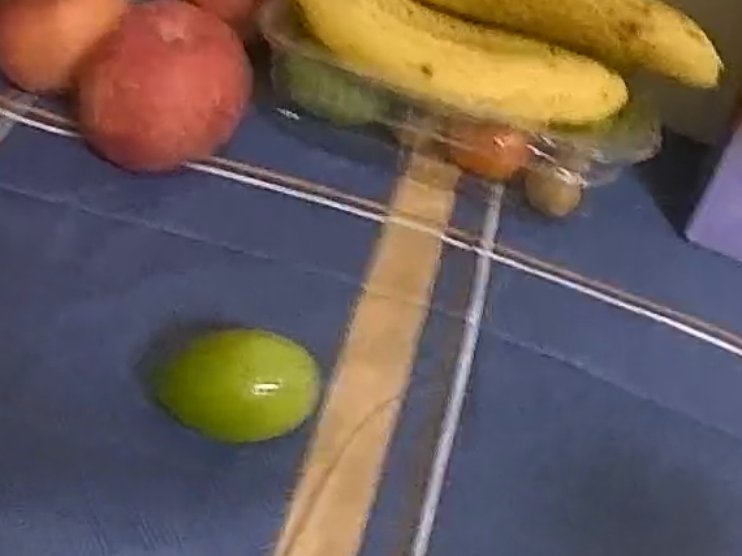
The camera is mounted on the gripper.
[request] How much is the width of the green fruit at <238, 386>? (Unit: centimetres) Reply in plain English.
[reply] To fit around the green fruit at <238, 386>, the fingers should spread 3.8 centimetres.
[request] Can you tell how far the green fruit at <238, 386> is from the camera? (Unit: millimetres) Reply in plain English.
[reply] Relative to the camera, the green fruit at <238, 386> sits at a depth of 254 millimetres.
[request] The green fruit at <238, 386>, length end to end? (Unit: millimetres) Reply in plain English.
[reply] The physical length of the green fruit at <238, 386> comes to roughly 58 millimetres.
